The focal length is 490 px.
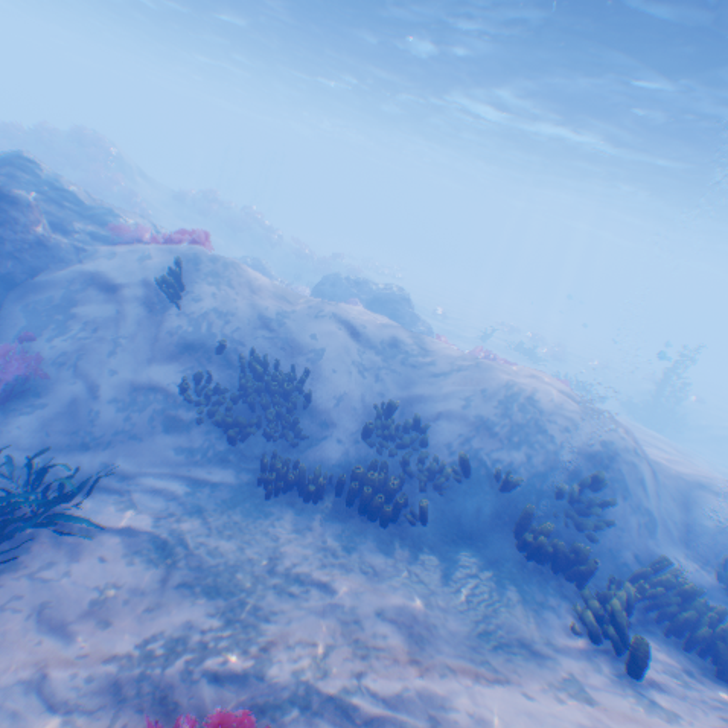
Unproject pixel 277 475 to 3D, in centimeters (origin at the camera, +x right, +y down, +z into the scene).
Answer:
(-160, 200, 894)

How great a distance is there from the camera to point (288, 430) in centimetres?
1026

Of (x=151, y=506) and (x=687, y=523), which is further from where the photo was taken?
(x=687, y=523)

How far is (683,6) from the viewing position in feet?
39.8

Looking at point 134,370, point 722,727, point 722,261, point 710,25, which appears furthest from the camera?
point 722,261

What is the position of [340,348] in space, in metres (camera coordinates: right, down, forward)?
(-0.59, -0.41, 11.31)

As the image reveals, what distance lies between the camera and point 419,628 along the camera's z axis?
6470 millimetres

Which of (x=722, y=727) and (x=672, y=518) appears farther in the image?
(x=672, y=518)

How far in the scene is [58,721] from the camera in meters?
4.67

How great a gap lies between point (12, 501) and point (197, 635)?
3304 millimetres

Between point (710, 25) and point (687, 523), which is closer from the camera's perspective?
point (687, 523)

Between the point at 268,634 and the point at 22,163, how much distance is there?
552 inches

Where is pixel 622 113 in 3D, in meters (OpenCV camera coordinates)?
(11.07, -10.88, 21.00)

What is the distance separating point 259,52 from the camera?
31048mm

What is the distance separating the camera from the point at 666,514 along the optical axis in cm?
1057

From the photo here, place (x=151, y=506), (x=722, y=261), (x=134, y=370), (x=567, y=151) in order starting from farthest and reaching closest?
(x=722, y=261) → (x=567, y=151) → (x=134, y=370) → (x=151, y=506)

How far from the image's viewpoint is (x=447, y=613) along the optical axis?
22.7ft

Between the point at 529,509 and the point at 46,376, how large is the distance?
945 cm

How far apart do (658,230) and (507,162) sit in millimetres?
21805

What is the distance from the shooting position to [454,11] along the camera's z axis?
16.2 metres

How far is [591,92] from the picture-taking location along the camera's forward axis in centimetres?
1967

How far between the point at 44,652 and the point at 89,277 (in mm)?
8032

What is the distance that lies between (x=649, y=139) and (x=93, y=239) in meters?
24.6
